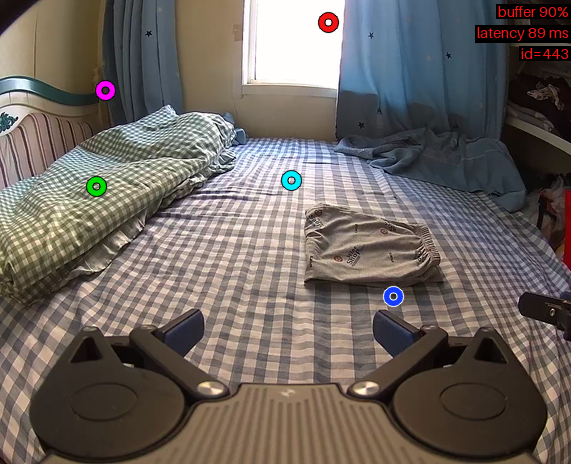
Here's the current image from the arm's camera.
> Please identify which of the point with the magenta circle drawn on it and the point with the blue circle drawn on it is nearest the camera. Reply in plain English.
Weighing the point with the magenta circle drawn on it against the point with the blue circle drawn on it for camera distance, the nearer is the point with the blue circle drawn on it.
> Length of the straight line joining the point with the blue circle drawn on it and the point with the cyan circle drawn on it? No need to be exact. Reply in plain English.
The distance from the point with the blue circle drawn on it to the point with the cyan circle drawn on it is 52 cm.
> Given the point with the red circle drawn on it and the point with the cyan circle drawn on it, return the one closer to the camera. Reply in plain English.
Of the two, the point with the red circle drawn on it and the point with the cyan circle drawn on it, the one nearest the camera is the point with the cyan circle drawn on it.
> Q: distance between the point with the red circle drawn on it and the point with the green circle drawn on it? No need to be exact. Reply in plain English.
Going straight from the point with the red circle drawn on it to the point with the green circle drawn on it covers 129 cm.
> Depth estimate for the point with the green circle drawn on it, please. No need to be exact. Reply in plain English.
In camera coordinates, the point with the green circle drawn on it has a depth of 52 cm.
